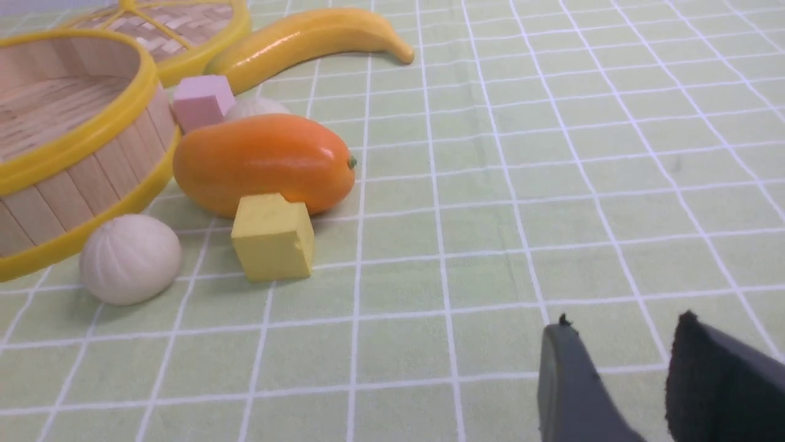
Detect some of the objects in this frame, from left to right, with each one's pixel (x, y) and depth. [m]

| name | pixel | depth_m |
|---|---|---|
| round wooden basket | [89, 134] | 0.329 |
| white garlic bulb | [130, 259] | 0.292 |
| yellow woven basket lid | [181, 36] | 0.522 |
| pink block | [199, 101] | 0.405 |
| white garlic bulb | [245, 107] | 0.382 |
| yellow block | [272, 237] | 0.291 |
| yellow banana | [292, 40] | 0.490 |

